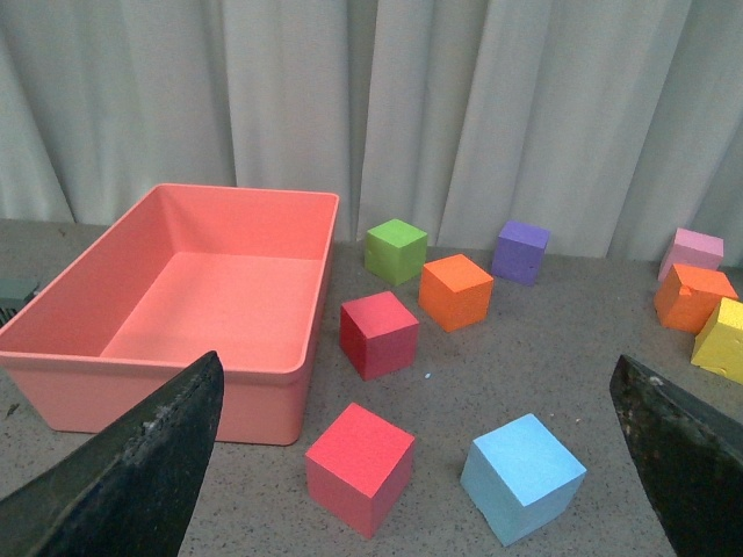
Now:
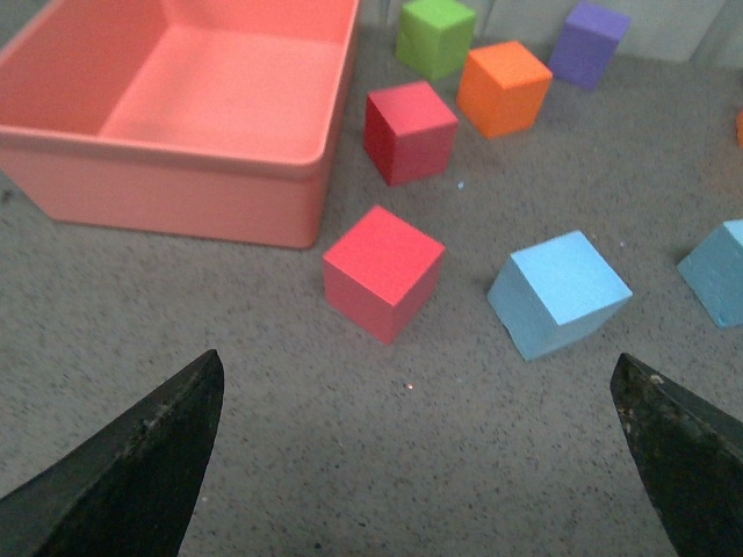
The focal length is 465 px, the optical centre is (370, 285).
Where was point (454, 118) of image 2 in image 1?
[415, 321]
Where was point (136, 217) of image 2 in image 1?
hidden
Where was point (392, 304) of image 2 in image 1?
[370, 497]
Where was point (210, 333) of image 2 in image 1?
[196, 539]
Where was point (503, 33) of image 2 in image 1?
[452, 243]
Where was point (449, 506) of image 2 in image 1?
out of view
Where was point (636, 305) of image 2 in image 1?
[600, 480]
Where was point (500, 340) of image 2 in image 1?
[477, 525]
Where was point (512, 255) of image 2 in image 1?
[474, 441]
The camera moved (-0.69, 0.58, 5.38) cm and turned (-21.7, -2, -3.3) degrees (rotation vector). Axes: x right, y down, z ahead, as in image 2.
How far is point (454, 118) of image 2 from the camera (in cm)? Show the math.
Same point in image 1: (415, 321)
Lens distortion: small
Corrected for the turn = (415, 321) rotated by (21.7, 2, 3.3) degrees = (437, 144)
Disparity in y = 144 - 118 = 26 px
Pixels from centre = 144 - 285 = -141 px
Depth = (focal length * move down - pixels from centre * move ahead) / disparity = (465 * 0.58 - (-141) * 5.38) / 26 = (269.7 - (-758.58)) / 26 = 1028.28 / 26 = 39.5 cm
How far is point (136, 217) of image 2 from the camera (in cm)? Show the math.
Same point in image 1: hidden, so can't triangulate
Depth by eye: about 35.8 cm
